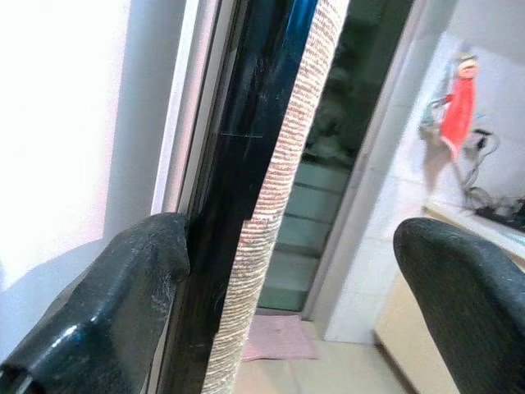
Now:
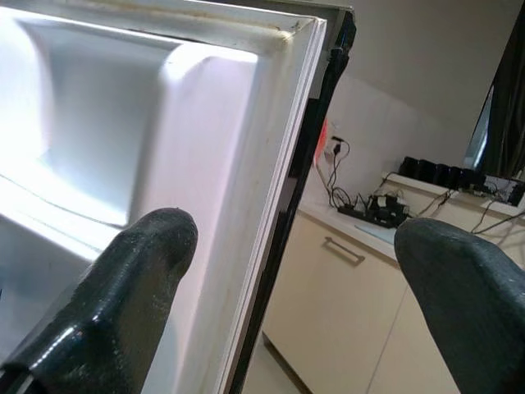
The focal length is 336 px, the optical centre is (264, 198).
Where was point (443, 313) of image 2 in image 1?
on the gripper
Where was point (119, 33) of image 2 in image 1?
out of view
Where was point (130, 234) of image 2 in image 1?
on the gripper
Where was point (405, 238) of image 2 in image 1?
on the gripper
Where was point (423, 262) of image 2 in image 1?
on the gripper
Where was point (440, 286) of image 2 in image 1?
on the gripper
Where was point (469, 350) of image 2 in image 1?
on the gripper
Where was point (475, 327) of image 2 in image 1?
on the gripper
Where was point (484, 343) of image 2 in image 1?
on the gripper
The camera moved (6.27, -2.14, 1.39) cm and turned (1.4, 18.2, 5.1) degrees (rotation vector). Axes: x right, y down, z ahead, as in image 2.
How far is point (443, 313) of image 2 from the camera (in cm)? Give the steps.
Match in image 1: it moves with the camera, so can't triangulate
Depth by eye ≈ 8.0 cm
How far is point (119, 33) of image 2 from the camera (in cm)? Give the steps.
Match in image 1: out of view, so can't triangulate
Depth by eye ≈ 21.0 cm
